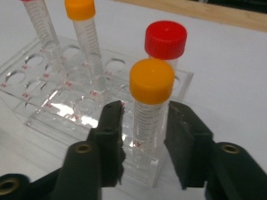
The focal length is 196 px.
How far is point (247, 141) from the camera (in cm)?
19.5
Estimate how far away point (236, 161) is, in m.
0.062
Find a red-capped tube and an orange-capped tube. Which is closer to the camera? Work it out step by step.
Red-capped tube: pixel (165, 39), depth ≈ 9.2 cm
Orange-capped tube: pixel (151, 97), depth ≈ 7.2 cm
Compare the depths: 7.2 < 9.2
Closer to the camera: orange-capped tube
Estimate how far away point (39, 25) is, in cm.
16.8
